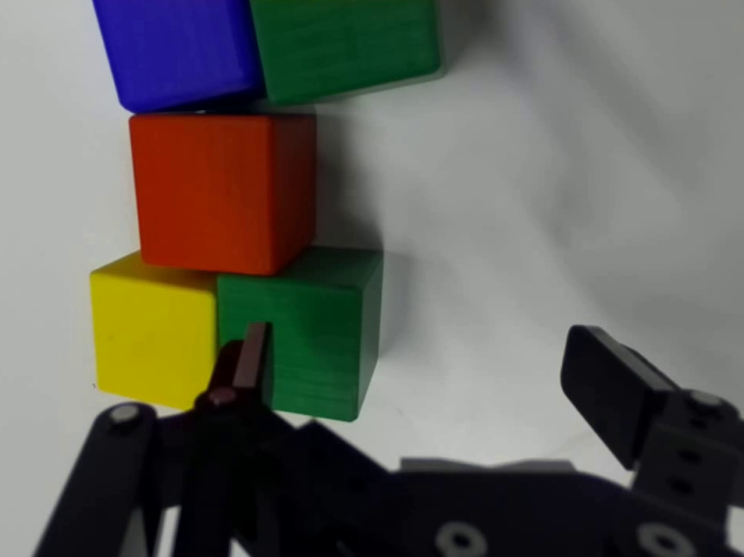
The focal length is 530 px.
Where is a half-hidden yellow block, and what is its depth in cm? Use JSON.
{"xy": [151, 300], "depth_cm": 19.0}
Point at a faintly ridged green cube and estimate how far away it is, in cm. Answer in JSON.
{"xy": [318, 302], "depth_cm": 17.3}
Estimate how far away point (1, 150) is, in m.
0.249
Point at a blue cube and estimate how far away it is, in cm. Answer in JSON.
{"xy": [179, 37], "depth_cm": 15.9}
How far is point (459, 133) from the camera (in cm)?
19.4
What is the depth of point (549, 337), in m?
0.208
